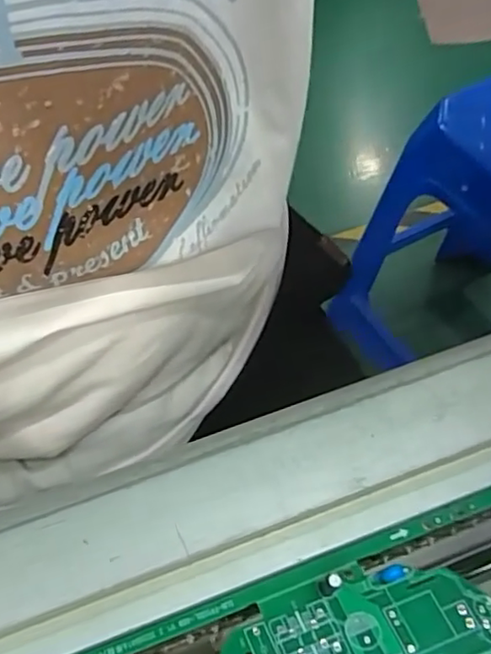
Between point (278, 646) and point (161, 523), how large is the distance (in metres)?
0.05

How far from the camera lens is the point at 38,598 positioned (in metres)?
0.16

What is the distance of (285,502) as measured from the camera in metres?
0.18

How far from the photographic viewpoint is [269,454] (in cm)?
19.2

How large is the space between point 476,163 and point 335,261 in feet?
1.26

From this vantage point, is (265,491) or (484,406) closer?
(265,491)

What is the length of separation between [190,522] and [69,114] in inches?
4.88

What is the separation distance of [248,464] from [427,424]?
0.198 feet

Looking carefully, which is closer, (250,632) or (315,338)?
(250,632)

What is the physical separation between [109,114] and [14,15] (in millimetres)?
37

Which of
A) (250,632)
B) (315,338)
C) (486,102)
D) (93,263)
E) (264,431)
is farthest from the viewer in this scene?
(486,102)

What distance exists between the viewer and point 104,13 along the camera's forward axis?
0.16 m

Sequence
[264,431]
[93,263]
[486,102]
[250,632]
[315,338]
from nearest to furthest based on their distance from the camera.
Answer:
[250,632], [264,431], [93,263], [315,338], [486,102]

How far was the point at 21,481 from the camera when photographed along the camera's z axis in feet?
0.99

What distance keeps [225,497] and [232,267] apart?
116mm

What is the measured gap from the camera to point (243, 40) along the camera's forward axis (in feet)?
0.66

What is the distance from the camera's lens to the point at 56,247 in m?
0.20

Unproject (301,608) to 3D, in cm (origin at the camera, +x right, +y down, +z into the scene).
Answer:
(1.6, 8.4, 17.6)

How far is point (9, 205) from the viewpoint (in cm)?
18.7

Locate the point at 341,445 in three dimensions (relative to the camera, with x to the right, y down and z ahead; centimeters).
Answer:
(3.0, 3.9, 19.7)

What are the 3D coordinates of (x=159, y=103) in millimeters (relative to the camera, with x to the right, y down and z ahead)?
(-28, -70, 198)

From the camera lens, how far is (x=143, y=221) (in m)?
0.22

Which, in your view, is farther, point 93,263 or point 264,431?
point 93,263
